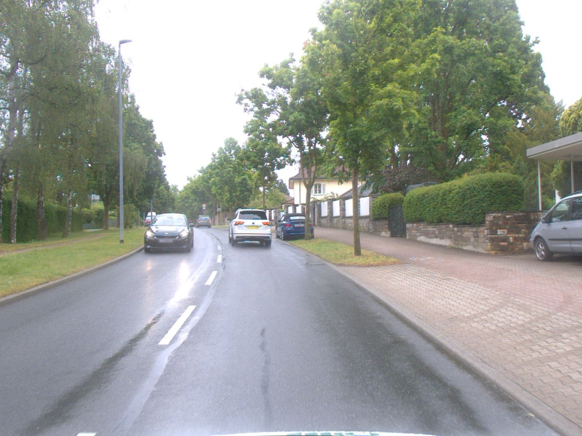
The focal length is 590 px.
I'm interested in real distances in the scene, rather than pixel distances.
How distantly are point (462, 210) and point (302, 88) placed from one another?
7.70 meters

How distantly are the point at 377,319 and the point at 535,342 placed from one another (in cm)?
248

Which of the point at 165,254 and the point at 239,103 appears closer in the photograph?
the point at 165,254

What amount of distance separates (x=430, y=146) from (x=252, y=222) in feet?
42.4

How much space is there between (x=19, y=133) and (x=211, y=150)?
120ft

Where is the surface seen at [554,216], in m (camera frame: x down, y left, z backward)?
(-0.03, -6.96, -15.37)

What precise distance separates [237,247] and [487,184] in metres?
11.2

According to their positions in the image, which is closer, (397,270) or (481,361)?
(481,361)

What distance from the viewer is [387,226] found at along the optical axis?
3089cm

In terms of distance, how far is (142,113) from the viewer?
50656 millimetres

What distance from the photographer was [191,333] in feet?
24.7

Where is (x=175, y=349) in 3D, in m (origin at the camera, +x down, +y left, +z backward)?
(1.40, 1.29, -6.59)

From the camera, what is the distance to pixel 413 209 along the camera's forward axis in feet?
86.8

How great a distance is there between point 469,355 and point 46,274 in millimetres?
10206

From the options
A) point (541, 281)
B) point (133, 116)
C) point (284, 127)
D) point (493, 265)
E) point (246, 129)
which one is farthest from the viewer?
point (246, 129)

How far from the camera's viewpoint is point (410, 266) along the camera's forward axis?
15.1 meters

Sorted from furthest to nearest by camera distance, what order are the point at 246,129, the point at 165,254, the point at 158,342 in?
the point at 246,129 → the point at 165,254 → the point at 158,342

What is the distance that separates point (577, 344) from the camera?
6272 millimetres

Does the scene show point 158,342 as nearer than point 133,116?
Yes

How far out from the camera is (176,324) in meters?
8.12

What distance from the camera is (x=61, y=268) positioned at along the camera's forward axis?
1476 centimetres

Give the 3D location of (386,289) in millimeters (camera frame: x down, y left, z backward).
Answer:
(1373, -1930, -11879)

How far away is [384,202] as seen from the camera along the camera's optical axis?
31.3 metres
